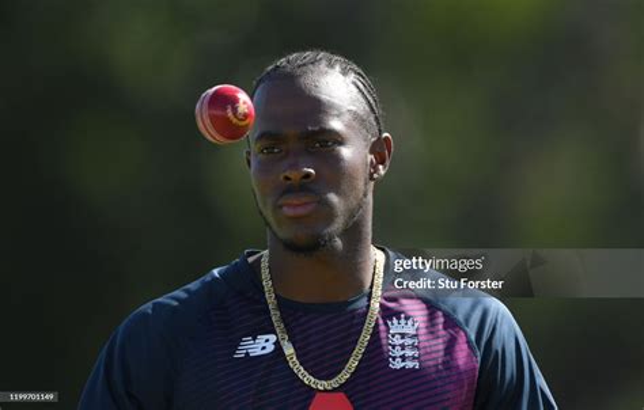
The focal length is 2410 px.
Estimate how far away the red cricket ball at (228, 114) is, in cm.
792.2
